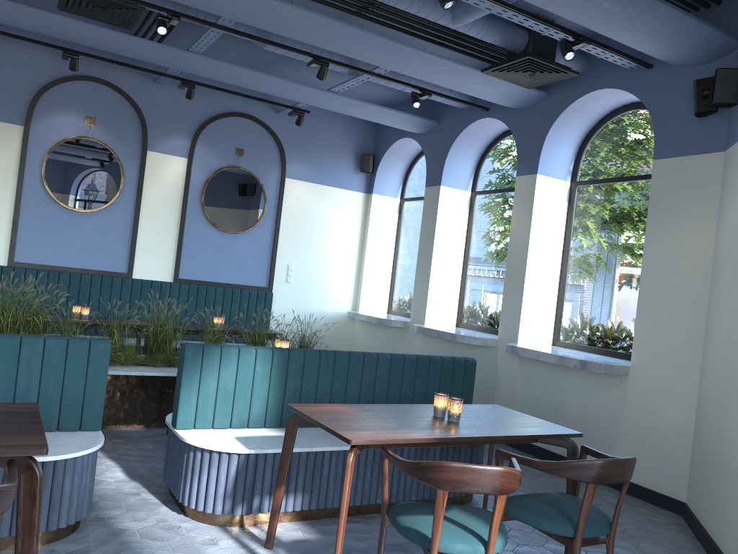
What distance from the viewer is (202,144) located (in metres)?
7.94

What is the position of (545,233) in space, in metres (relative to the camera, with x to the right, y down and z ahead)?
(1.77, -0.44, 6.41)

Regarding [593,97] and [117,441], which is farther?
[593,97]

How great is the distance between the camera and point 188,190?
786 centimetres

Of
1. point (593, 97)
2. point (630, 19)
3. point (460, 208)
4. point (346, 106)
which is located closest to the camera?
point (630, 19)

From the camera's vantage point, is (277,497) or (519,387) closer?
(277,497)

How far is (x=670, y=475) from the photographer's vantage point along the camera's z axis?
15.7 feet

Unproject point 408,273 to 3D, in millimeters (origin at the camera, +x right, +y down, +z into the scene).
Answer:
(552, -56, 8983)

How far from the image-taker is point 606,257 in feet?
20.0

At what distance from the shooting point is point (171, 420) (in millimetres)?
3923

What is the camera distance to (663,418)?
16.0ft

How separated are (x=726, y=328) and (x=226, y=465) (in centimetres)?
325

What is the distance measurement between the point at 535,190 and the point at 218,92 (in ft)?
13.7

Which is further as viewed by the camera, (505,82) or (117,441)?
(505,82)

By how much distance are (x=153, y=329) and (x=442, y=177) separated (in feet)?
12.3

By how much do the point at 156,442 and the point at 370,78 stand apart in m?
4.00

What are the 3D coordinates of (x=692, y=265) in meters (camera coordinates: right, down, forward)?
(2.43, -0.09, 4.81)

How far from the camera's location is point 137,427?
5.34m

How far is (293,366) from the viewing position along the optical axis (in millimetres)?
4058

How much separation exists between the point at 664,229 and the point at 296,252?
4.90m

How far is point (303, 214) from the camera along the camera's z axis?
28.4 feet

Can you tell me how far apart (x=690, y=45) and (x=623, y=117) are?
149 centimetres

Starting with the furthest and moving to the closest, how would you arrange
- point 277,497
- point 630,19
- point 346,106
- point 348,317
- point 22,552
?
1. point 348,317
2. point 346,106
3. point 630,19
4. point 277,497
5. point 22,552
